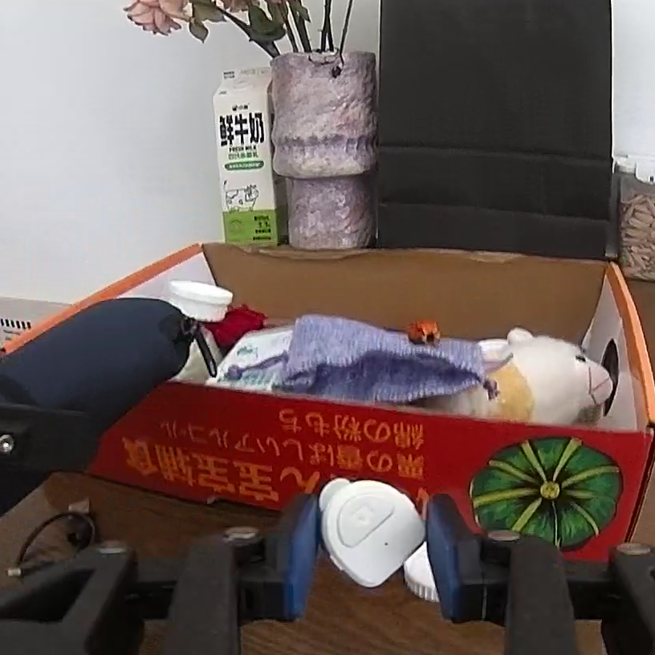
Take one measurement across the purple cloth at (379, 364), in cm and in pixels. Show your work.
Real size ≈ 8.8 cm
Edge pixels: (289, 351), (485, 380)
Apparent size = √((485 - 289)² + (380 - 351)²) = 198 px
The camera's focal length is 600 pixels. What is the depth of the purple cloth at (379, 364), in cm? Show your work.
Depth = focal length · real size / apparent size = 600 · 8.8 / 198 = 26.7 cm
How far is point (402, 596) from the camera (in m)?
0.228
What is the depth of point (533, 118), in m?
0.558
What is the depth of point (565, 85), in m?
0.528
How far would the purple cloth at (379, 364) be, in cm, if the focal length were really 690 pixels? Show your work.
Depth = focal length · real size / apparent size = 690 · 8.8 / 198 = 30.7 cm
